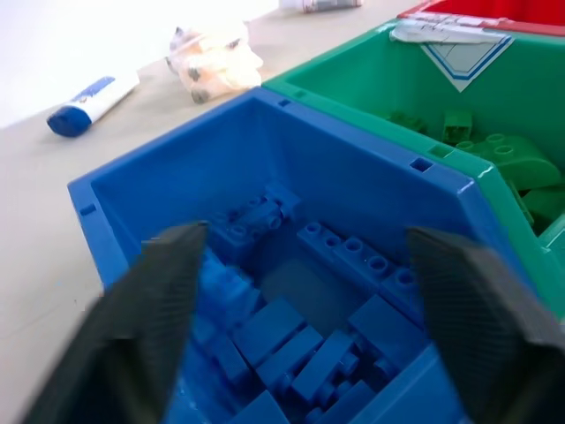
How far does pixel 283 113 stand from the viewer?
20.3 centimetres

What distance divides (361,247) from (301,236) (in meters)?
0.042

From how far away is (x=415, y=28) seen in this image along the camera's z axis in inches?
10.13

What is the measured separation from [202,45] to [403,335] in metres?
0.379

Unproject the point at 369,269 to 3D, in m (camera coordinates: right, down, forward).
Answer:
(0.048, 0.031, 0.188)

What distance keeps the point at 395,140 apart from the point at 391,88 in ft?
0.509

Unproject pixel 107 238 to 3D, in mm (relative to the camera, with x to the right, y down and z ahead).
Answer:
(-76, 11, 151)

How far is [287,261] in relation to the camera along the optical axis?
9.02 inches

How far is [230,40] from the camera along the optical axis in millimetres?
393

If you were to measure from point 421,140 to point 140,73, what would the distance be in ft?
1.727

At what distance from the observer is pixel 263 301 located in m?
0.196

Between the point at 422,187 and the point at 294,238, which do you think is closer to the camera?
the point at 422,187

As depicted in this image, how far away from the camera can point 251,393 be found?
0.159m

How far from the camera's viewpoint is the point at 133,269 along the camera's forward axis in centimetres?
7.4

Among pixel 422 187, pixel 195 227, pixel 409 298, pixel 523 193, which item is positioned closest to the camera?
pixel 195 227

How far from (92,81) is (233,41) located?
0.267m

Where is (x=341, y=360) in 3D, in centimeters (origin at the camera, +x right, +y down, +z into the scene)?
(2.7, 6.6, 15.5)

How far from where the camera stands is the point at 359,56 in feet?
0.859

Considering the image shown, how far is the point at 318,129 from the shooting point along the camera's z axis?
18.2 cm

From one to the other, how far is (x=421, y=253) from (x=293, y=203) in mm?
154

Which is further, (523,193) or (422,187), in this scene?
(523,193)

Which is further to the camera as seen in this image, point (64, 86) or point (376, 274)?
point (64, 86)

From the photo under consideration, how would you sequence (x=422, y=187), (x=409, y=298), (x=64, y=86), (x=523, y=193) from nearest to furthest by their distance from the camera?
1. (x=422, y=187)
2. (x=409, y=298)
3. (x=523, y=193)
4. (x=64, y=86)
